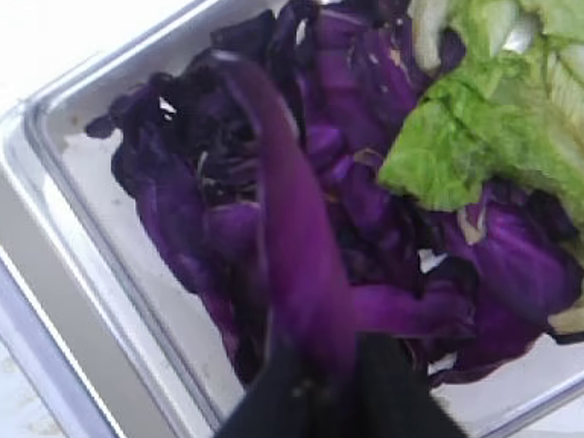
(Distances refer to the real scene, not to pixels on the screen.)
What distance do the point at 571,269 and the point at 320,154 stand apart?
0.08 meters

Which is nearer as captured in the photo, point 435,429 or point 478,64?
point 435,429

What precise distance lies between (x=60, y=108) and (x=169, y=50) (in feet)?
0.12

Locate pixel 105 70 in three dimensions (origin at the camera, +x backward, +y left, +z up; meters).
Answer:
(-0.223, 0.055, 0.044)

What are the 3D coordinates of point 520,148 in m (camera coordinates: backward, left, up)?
(-0.204, -0.064, 0.020)

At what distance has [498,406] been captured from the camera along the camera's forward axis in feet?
0.76

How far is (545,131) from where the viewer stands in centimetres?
20.6

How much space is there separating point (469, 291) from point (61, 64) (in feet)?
0.47

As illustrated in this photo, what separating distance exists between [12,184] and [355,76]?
0.11 meters

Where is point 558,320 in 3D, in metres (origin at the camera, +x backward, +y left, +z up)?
(-0.191, -0.070, -0.026)

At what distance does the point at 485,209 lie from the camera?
20.8cm

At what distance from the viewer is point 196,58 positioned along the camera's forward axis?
21.2 centimetres

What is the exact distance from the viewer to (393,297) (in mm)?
217

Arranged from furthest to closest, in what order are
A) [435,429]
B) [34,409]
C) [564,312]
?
[34,409]
[564,312]
[435,429]

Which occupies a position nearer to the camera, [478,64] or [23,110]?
[478,64]

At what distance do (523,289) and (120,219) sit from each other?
124mm

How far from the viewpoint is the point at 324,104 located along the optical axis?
0.680 feet

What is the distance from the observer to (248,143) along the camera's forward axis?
0.668 ft

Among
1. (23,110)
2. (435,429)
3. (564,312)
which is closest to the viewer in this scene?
(435,429)

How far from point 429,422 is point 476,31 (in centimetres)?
14.5

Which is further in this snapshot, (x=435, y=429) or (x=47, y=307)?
(x=47, y=307)

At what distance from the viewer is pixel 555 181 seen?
20.4 centimetres

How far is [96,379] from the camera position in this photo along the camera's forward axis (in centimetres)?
24.3
